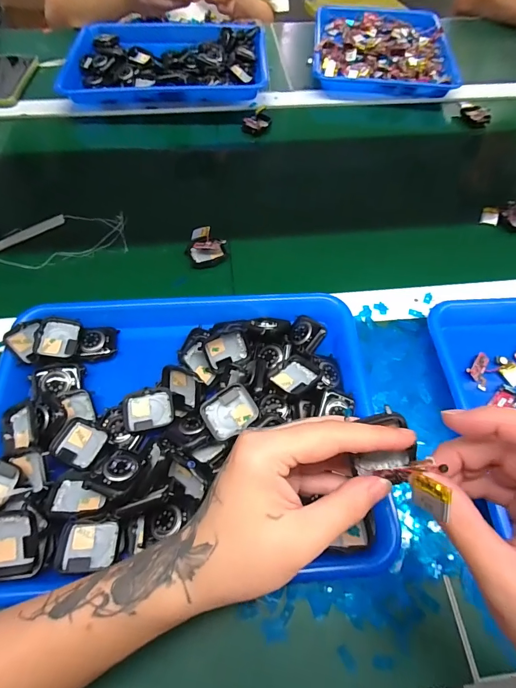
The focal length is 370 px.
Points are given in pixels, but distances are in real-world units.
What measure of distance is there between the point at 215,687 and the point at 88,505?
15.3cm

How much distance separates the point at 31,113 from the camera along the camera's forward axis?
23.08 inches

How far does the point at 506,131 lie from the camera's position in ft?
3.352

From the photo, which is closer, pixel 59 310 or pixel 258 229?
pixel 59 310

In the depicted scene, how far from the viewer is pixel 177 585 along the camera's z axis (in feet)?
0.612

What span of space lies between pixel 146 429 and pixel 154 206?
801 millimetres

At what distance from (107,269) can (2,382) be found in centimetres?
18.5

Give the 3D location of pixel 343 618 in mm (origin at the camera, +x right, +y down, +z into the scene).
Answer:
(63, 204, 275)

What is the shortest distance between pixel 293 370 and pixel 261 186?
0.861 m

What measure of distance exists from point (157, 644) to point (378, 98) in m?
0.780

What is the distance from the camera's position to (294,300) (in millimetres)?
388

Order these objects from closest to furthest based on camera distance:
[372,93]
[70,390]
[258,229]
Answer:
[70,390]
[372,93]
[258,229]

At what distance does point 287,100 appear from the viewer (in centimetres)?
61.9

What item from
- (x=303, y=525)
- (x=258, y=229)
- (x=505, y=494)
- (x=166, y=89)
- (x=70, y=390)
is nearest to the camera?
(x=303, y=525)

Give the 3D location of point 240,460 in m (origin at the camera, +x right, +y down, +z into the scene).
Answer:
(-0.009, 0.059, 0.188)

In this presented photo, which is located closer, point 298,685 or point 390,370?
point 298,685

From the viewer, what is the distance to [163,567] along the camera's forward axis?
0.634 feet

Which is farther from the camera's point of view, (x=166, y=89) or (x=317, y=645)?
(x=166, y=89)

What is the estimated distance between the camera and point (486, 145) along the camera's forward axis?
3.455 feet

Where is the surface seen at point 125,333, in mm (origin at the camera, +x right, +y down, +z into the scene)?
(-136, -10, 379)

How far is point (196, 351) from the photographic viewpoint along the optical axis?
13.64 inches

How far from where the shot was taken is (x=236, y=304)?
0.387 meters

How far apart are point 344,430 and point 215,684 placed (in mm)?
214
